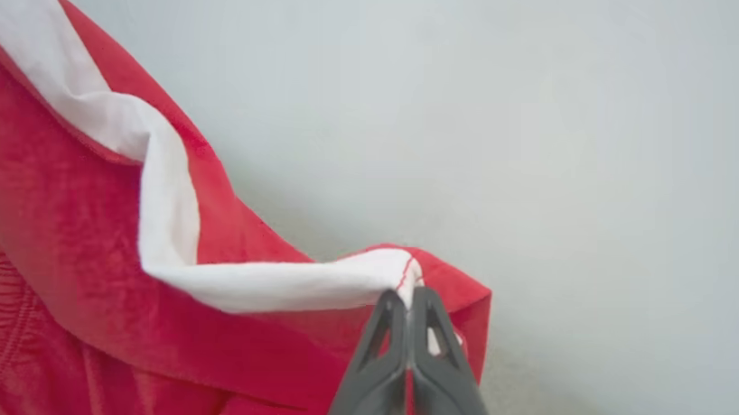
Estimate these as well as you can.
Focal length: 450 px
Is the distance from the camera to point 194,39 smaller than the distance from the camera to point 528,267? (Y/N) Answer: N
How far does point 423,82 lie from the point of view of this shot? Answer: 49 centimeters
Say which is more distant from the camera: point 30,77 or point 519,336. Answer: Point 519,336
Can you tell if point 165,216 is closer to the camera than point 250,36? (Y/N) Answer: Y
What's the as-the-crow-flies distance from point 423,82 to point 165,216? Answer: 40 centimeters
